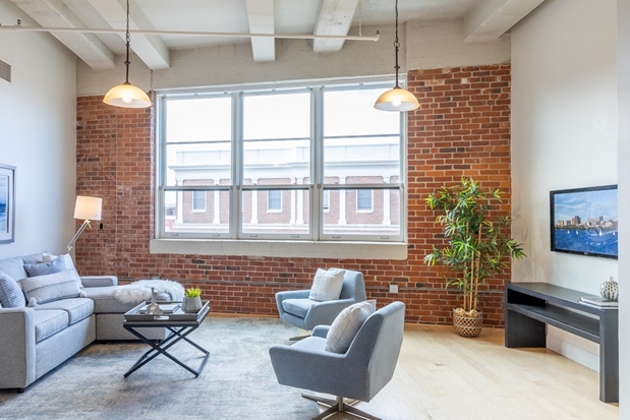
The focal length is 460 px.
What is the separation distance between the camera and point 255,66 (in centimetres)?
656

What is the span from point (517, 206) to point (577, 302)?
6.72ft

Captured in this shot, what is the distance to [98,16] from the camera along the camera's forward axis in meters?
5.52

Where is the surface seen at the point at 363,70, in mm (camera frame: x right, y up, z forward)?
(580, 1800, 6436)

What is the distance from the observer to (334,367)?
2849 mm

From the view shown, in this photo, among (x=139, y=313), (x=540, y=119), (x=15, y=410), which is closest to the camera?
(x=15, y=410)

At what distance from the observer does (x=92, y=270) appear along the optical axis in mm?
6421

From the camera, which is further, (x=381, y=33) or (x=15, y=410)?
(x=381, y=33)

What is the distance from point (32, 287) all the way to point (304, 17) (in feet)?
14.6

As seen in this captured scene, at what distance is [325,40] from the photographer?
619cm

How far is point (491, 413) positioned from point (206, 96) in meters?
5.40

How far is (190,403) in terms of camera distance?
125 inches

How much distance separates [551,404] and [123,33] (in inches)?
217

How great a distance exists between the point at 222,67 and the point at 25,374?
481 centimetres

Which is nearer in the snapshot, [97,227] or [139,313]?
[139,313]

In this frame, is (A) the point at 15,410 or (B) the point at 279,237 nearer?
(A) the point at 15,410

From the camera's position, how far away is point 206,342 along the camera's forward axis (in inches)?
191

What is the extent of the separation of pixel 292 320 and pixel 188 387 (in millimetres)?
1636

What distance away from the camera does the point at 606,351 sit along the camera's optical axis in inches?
150

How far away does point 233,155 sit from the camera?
6.64 meters

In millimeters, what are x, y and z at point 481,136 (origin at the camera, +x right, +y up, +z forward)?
(2025, 884, 6314)

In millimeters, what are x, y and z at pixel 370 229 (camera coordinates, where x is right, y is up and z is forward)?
(713, -285, 6476)

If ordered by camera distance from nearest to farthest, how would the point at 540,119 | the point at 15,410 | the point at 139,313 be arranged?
the point at 15,410
the point at 139,313
the point at 540,119
